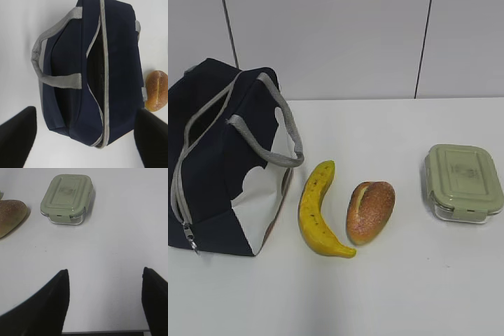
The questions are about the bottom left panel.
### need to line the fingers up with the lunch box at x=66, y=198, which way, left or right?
left

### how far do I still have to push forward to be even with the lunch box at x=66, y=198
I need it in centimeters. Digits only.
32.5

